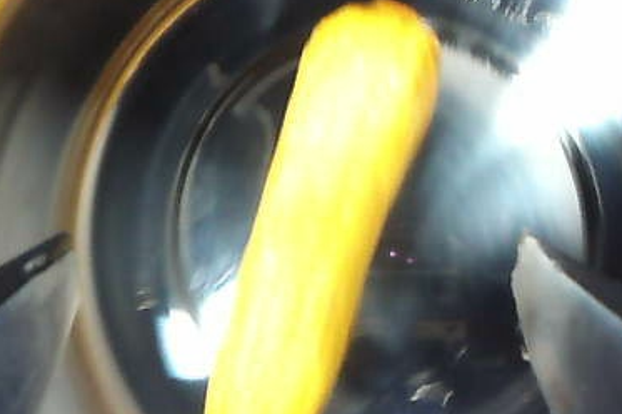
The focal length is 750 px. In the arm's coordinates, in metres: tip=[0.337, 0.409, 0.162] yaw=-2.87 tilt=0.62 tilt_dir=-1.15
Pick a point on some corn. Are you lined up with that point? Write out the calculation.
Corn: pixel (326, 244)
Going straight down, the gripper lands at: (318, 265)
Gap right in the image ≈ 0.002 m
Gap up in the image ≈ 0.005 m
Image right, in the arm's axes = (cos(yaw), sin(yaw)) = (cos(-2.87), sin(-2.87)) = (-0.963, -0.268)
Image up, in the arm's axes = (-sin(yaw), cos(yaw)) = (0.268, -0.963)
Move = gap right × image right + gap up × image up = 0.002 × (-0.963, -0.268) + 0.005 × (0.268, -0.963) = (-0.001, -0.005) m
New position = tip + move = (0.337, 0.409) + (-0.001, -0.005) = (0.336, 0.404) m
Distance to move = √((-0.001)² + (-0.005)²) = 0.005 m
Lined up (within 0.02 m)? 0.005 < 0.02, so yes
